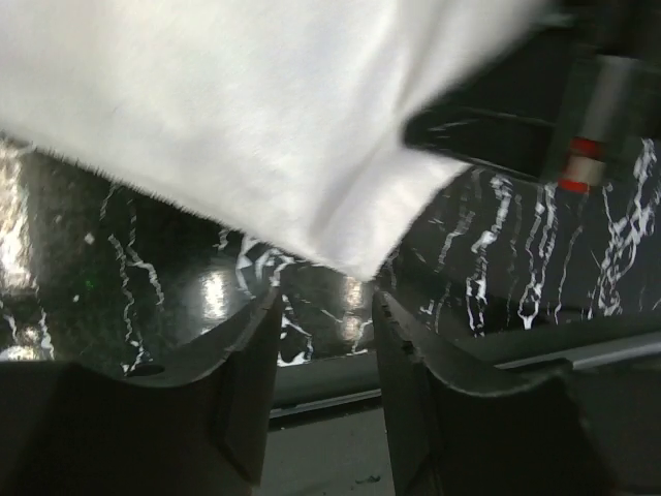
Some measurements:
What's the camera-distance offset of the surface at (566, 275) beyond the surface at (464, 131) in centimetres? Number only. 15.6
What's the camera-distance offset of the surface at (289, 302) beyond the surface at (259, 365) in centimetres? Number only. 12.8
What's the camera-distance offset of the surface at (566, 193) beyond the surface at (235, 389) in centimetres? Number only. 23.9
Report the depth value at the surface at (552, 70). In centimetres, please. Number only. 16.1
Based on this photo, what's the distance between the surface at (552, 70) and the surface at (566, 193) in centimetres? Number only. 19.5
